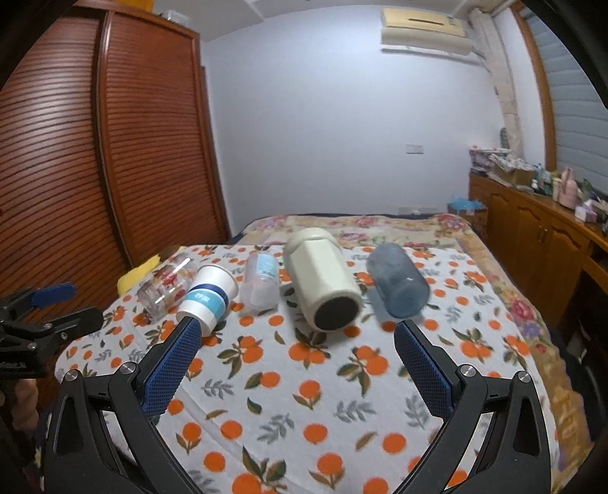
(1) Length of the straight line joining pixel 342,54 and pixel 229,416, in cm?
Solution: 244.9 cm
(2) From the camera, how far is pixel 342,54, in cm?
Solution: The camera is 154.8 cm from pixel 342,54.
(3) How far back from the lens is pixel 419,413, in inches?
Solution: Looks like 6.0 in.
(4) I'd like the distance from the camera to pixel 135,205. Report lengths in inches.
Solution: It's roughly 30.3 in from the lens.
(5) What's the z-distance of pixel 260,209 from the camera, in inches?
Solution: I'd say 95.6 in.
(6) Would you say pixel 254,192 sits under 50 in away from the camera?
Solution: Nope
